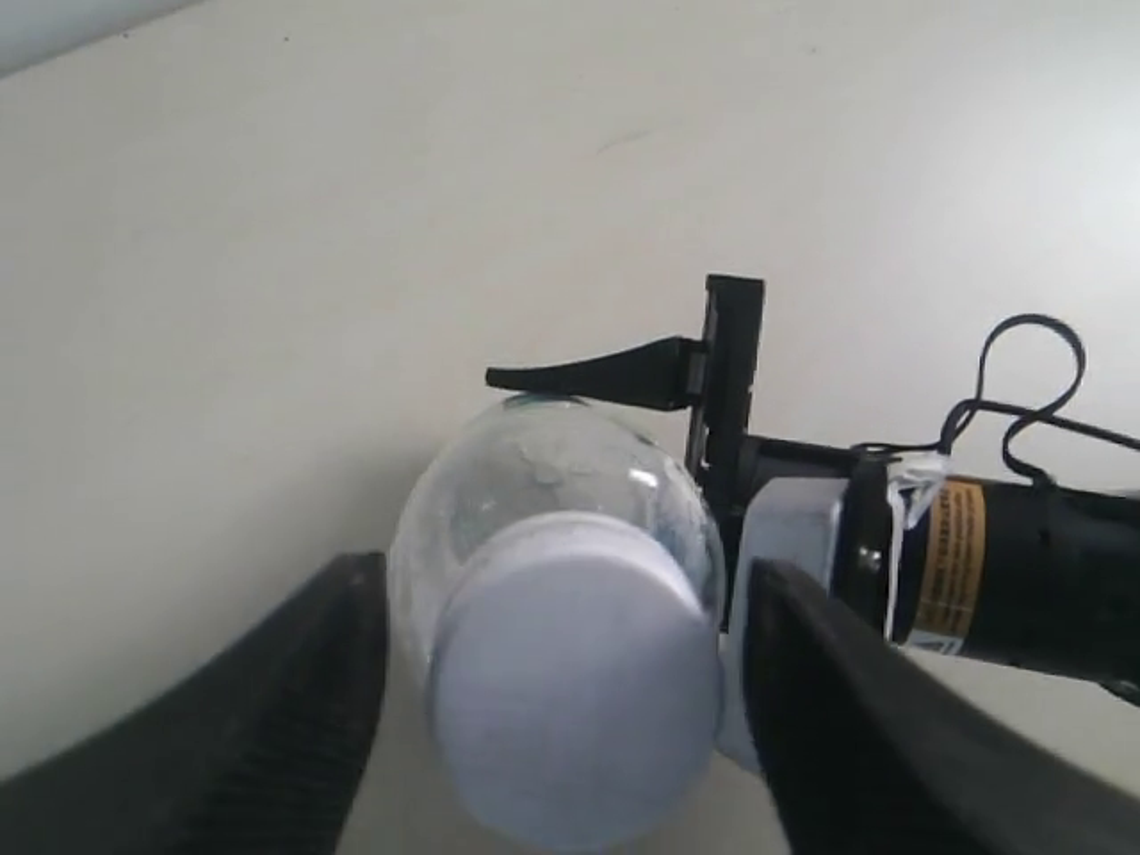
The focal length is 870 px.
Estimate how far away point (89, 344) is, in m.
0.327
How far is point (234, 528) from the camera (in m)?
0.319
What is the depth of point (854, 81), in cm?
42.8
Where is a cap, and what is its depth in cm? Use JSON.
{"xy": [576, 672], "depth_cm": 10.3}
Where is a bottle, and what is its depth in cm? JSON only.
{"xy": [556, 569], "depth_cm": 10.5}
